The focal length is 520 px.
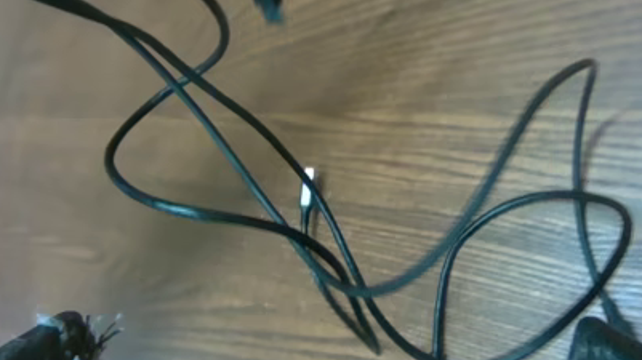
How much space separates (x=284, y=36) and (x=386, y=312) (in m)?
0.275

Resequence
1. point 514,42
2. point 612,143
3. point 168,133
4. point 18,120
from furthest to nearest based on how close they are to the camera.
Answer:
point 18,120 > point 168,133 > point 514,42 > point 612,143

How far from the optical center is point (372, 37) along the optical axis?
419mm

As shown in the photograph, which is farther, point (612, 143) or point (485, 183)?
point (485, 183)

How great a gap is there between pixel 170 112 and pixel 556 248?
0.425m

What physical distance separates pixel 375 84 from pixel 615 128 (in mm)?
178

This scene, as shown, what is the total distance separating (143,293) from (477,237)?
1.124 ft

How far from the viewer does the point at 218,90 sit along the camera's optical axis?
527mm

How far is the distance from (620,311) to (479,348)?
80 mm

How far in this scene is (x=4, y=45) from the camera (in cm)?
89.5

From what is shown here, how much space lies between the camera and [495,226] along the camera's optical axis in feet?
1.046

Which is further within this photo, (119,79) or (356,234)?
(119,79)

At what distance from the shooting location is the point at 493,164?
0.329 meters

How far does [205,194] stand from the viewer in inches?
19.68

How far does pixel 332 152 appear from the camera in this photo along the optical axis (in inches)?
16.34

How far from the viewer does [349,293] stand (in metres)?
0.362

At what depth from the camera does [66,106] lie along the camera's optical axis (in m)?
0.741

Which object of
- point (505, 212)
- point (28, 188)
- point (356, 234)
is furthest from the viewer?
point (28, 188)

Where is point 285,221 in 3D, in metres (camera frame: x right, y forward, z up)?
(-0.028, 0.423, -0.033)

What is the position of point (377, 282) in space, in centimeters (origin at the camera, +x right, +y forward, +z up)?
(3.9, 36.1, -7.0)

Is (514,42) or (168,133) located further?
(168,133)

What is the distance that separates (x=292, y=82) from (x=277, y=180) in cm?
9.0

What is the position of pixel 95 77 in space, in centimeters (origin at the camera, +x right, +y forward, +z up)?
(-30.7, 71.2, 14.0)
